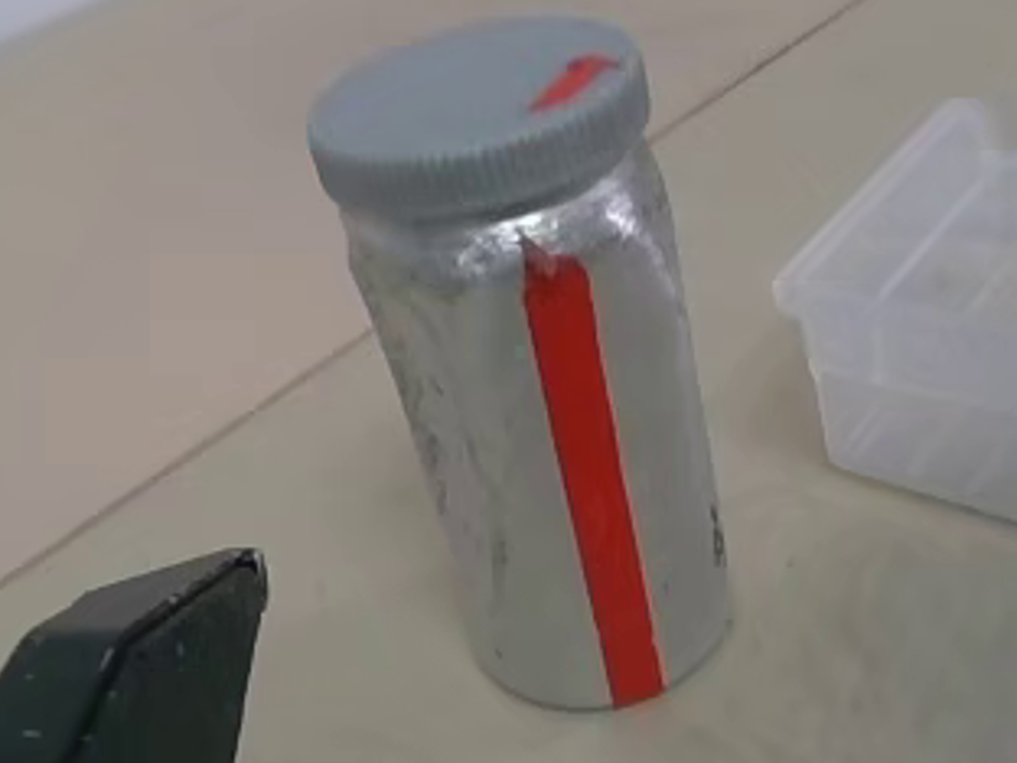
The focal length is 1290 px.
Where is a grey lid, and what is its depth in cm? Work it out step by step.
Location: (477, 112)
Opposite edges: (310, 155), (645, 88)
Size in pixels = sqrt((645 - 310)^2 + (155 - 88)^2) = 342 px
Real size: about 5.0 cm
Depth = focal length * real size / size in pixels = 1290 * 5.0 / 342 = 18.9 cm
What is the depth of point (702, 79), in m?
0.444
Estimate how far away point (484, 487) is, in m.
0.218
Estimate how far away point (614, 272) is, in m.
0.196
